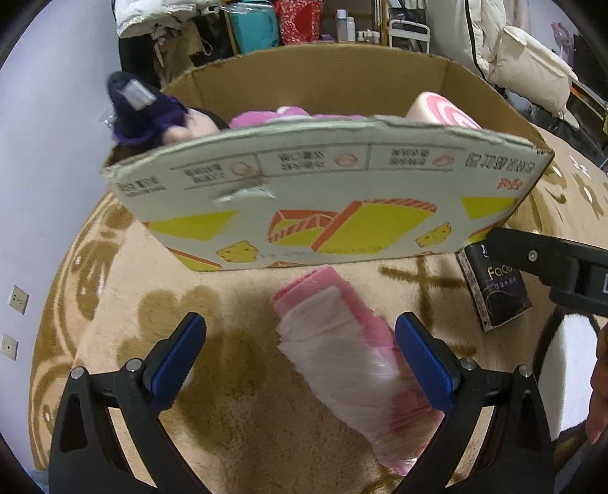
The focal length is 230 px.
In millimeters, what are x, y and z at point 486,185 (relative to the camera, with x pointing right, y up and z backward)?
(98, 33, -91)

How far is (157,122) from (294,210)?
0.246 feet

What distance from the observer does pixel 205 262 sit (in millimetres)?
153

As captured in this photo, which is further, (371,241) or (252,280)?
(252,280)

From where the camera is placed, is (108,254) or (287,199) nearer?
(287,199)

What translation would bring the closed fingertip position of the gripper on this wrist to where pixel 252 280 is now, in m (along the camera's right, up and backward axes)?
(-0.033, 0.012, -0.031)

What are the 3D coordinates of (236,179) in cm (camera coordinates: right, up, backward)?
(-2.5, 2.7, -8.8)

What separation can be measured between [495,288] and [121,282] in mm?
301

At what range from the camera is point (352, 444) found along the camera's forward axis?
0.319ft

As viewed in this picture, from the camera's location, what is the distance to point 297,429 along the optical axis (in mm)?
105

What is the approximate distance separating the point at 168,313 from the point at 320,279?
0.115 m

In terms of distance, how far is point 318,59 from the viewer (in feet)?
0.492

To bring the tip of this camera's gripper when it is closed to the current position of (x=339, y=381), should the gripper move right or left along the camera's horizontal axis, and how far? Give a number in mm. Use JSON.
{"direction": "right", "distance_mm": 19}

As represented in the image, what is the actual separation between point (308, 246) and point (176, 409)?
139mm

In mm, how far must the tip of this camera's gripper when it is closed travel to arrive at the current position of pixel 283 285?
32

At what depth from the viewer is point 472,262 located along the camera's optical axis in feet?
0.446

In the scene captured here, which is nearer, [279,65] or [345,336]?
[345,336]

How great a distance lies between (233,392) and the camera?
11.8 centimetres

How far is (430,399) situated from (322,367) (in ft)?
0.185

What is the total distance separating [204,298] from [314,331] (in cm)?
8.6

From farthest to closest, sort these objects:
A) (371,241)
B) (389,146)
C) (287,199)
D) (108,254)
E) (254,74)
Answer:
(108,254) → (254,74) → (371,241) → (287,199) → (389,146)

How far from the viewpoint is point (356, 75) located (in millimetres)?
162

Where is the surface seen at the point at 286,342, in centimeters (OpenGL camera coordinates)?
(-0.8, -5.1, -12.1)

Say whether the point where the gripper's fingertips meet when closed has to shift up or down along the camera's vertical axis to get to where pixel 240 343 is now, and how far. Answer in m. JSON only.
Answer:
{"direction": "down", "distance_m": 0.026}

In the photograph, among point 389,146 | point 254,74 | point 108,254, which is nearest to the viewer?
point 389,146

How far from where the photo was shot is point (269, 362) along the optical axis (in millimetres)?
129

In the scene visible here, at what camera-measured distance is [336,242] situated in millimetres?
137
